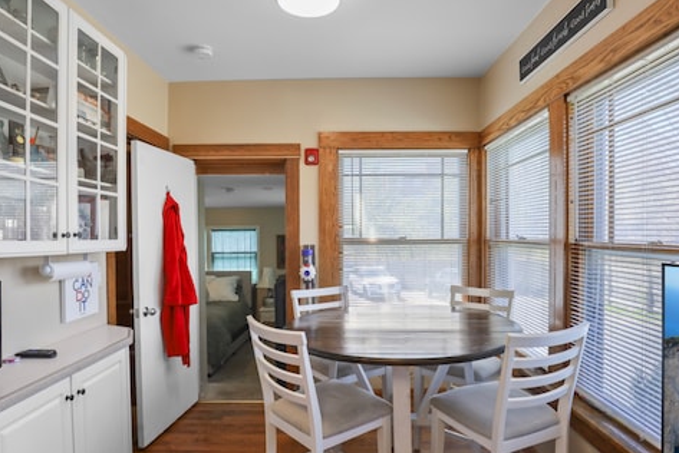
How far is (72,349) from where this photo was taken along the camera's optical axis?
5.72ft

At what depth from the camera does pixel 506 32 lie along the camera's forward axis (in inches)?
98.3

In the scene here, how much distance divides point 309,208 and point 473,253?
4.59 ft

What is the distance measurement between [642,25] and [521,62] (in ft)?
3.28

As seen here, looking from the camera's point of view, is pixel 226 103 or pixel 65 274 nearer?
pixel 65 274

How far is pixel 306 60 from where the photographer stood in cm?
286

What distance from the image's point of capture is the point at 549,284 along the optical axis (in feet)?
7.21

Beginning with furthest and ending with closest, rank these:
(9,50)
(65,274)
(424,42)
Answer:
(424,42) > (65,274) > (9,50)

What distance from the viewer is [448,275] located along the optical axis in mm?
3228

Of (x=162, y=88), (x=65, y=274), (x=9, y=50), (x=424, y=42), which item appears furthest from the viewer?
(x=162, y=88)

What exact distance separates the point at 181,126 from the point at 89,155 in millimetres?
1384

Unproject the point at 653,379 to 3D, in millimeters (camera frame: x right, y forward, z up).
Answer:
(1206, 1461, -591)

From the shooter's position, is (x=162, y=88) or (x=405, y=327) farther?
(x=162, y=88)

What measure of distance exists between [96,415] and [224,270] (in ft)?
19.5

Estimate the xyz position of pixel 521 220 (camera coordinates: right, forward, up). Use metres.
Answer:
(1.23, 2.62, 0.04)

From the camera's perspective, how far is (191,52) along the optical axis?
2.68 m

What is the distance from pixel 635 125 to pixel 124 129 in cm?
249

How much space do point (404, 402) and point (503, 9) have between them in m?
2.17

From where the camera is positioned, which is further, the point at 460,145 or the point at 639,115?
the point at 460,145

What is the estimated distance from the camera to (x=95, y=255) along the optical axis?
7.35 ft

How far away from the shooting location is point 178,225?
9.10 feet

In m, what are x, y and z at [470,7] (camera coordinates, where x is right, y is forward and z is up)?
(0.73, 2.22, 1.21)

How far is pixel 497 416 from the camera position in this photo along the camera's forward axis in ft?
4.93
